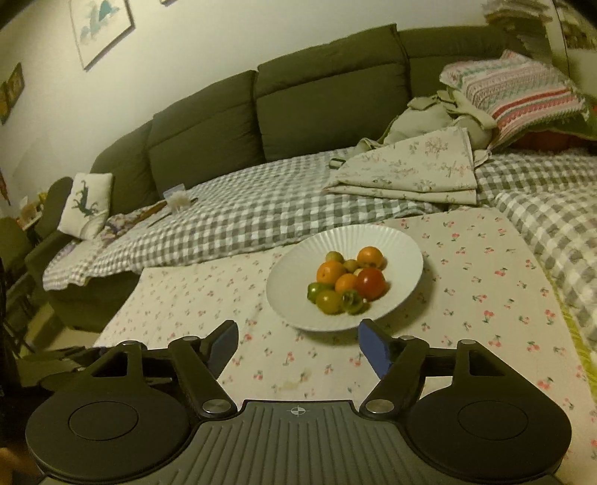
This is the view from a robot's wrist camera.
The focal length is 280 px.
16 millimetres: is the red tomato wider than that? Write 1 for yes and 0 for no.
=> 1
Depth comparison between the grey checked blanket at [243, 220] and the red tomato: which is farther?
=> the grey checked blanket
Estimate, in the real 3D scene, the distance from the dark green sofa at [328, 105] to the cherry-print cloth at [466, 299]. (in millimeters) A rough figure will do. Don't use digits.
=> eight hundred twenty-four millimetres
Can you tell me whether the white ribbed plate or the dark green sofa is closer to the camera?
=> the white ribbed plate
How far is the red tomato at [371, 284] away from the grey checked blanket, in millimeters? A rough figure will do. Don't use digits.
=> three hundred fifty-three millimetres
